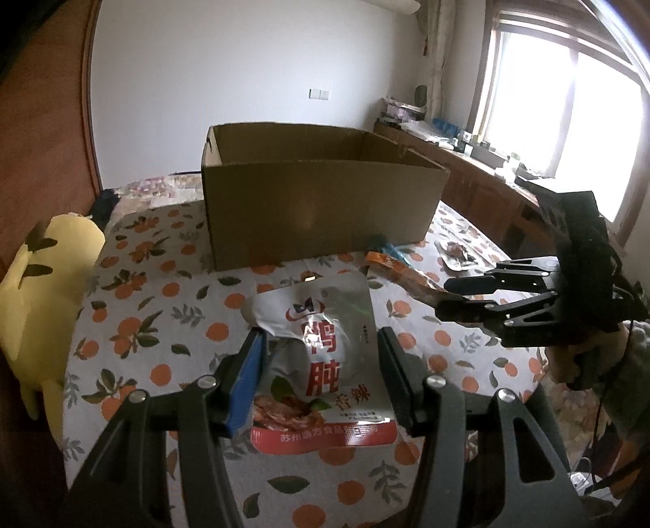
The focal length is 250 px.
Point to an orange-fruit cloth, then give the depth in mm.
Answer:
(163, 293), 228 mm

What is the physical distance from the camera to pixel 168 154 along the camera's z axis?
5.067 feet

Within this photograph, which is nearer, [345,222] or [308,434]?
[308,434]

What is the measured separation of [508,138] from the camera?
1355 millimetres

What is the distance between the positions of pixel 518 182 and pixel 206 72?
2.292 metres

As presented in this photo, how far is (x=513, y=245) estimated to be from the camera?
1.143 metres

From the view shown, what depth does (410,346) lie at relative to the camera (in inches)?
8.85

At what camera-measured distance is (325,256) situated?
0.312 m

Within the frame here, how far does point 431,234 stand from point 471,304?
25.6cm

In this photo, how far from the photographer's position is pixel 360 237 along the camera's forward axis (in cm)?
31.3

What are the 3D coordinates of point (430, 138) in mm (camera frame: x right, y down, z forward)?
(797, -966, 1533)

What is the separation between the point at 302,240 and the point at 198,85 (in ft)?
6.192

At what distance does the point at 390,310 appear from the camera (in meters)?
0.258

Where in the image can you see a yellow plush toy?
[45, 293]

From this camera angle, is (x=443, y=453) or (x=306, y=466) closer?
(x=443, y=453)

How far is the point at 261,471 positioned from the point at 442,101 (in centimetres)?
244.5

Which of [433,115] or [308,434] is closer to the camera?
[308,434]

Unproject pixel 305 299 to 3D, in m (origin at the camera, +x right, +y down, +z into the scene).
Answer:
(-0.008, 0.015, 0.122)

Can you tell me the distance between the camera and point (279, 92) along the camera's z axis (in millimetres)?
1581

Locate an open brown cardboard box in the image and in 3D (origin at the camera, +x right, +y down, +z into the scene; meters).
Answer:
(321,211), at (-0.001, -0.062, 0.262)
